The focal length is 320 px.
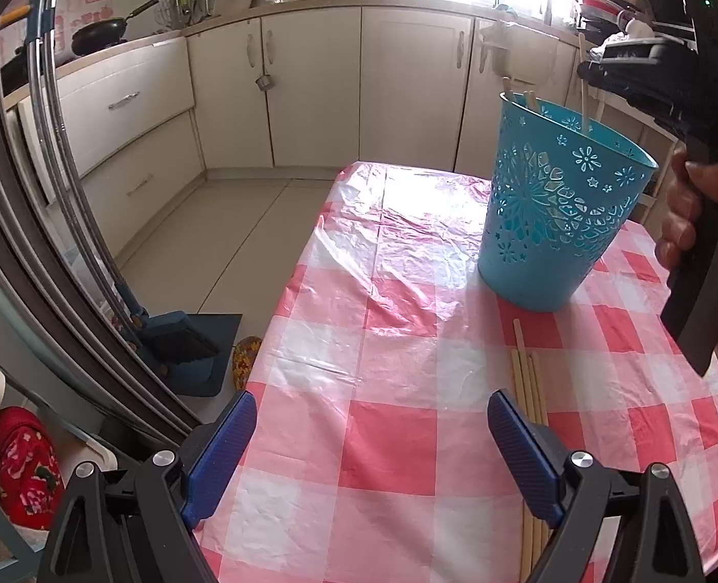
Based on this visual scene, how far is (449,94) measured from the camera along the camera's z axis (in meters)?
0.912

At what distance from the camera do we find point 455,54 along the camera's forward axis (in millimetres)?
799

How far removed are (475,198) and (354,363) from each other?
277mm

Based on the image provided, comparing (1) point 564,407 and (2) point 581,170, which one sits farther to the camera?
(1) point 564,407

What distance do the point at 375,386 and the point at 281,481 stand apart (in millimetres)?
85

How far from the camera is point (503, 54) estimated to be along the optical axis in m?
0.692

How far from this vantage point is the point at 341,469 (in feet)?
0.515

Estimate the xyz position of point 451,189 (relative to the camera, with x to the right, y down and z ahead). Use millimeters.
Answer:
(118, -132, 380)

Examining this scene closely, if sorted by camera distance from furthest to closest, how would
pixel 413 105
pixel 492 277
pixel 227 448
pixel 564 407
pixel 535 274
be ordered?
pixel 413 105, pixel 492 277, pixel 535 274, pixel 564 407, pixel 227 448

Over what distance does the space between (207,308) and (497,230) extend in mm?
809

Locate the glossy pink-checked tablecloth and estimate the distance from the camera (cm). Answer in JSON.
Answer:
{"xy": [398, 435], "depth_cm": 17.3}

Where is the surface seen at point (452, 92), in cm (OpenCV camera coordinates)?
(31.6, -69.8, 90.2)

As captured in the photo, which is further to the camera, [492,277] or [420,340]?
[492,277]

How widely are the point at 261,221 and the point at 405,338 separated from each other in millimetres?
999

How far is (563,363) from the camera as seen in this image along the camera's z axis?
206 millimetres

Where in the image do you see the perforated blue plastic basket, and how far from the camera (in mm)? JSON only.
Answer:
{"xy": [562, 205], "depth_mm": 167}

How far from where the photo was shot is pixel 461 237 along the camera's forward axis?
0.313 meters

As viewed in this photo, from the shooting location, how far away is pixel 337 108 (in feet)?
3.387

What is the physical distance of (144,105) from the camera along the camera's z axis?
773mm
